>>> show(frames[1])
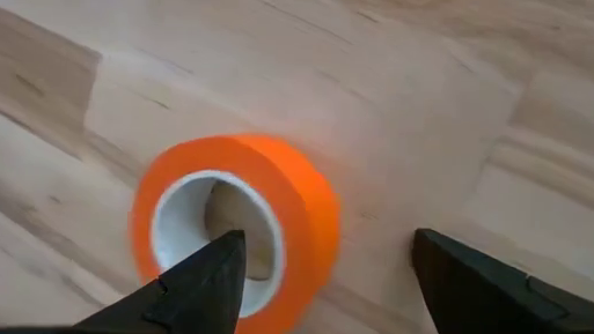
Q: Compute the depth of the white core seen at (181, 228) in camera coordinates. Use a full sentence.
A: The range from the camera to the white core seen at (181, 228) is 12.9 cm.
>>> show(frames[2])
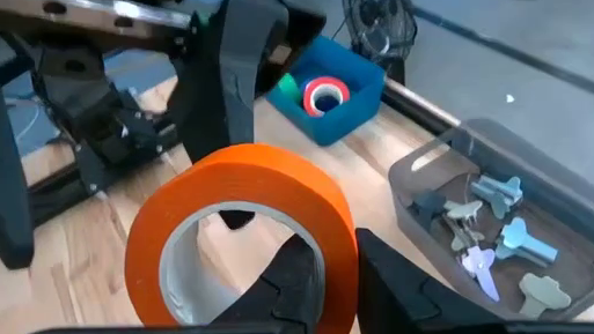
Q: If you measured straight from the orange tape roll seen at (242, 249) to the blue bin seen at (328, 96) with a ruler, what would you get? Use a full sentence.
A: Going straight from the orange tape roll seen at (242, 249) to the blue bin seen at (328, 96) covers 24.5 cm.
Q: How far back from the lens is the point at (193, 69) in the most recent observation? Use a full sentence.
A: From the lens, the point at (193, 69) in the most recent observation is about 14.4 cm away.
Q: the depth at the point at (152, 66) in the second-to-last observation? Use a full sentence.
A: The distance between the lens and the point at (152, 66) in the second-to-last observation is 14.6 cm.
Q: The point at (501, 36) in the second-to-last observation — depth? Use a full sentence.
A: Measured from the camera, the point at (501, 36) in the second-to-last observation is 10.2 cm away.
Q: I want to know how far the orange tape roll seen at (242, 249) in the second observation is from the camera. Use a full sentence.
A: Looking through the camera, the orange tape roll seen at (242, 249) in the second observation is about 45.4 cm away.
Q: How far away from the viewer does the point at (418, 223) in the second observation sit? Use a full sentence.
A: From the lens, the point at (418, 223) in the second observation is about 40.0 cm away.
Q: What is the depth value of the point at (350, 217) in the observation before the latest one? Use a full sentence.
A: The image puts the point at (350, 217) in the observation before the latest one at a depth of 12.2 cm.
